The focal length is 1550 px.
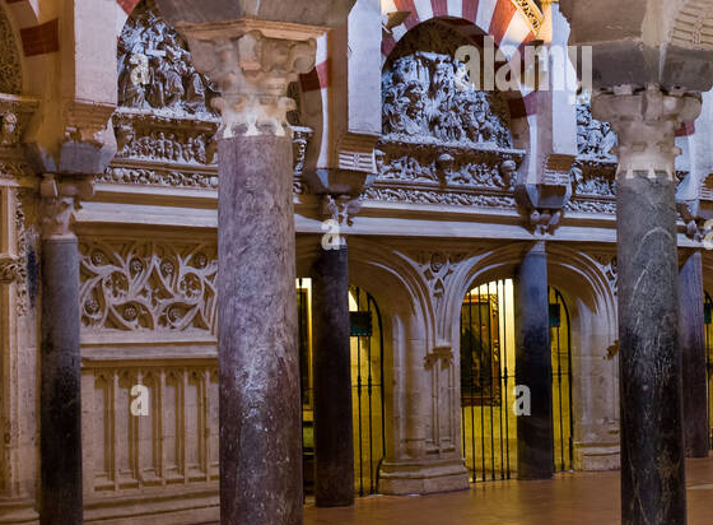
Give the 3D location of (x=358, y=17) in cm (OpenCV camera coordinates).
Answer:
(1, -156, 989)

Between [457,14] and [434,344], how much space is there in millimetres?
2325

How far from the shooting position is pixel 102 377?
9056 mm

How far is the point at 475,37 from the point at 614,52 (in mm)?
5092

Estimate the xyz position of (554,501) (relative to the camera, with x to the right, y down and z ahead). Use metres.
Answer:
(1.26, 1.51, 9.94)

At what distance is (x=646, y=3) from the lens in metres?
6.24

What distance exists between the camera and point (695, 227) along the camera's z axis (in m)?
12.6

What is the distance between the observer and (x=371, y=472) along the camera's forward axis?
10939 millimetres

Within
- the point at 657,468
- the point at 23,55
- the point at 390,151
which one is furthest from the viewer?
the point at 390,151

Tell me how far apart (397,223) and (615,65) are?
4.41 meters

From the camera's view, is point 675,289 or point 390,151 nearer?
point 675,289

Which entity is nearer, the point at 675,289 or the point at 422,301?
the point at 675,289

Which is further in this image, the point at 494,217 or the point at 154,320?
the point at 494,217

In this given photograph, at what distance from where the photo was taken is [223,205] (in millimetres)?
4772

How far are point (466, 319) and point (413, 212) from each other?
5.49ft

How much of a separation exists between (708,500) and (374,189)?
2966 millimetres

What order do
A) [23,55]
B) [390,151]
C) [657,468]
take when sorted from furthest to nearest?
[390,151] → [23,55] → [657,468]

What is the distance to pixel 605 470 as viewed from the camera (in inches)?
472

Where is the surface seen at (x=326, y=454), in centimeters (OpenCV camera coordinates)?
(-18, 119, 989)

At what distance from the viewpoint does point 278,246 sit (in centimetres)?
472

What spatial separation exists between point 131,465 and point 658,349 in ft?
13.1

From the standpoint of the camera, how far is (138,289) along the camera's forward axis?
9.22 m

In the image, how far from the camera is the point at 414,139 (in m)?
10.6
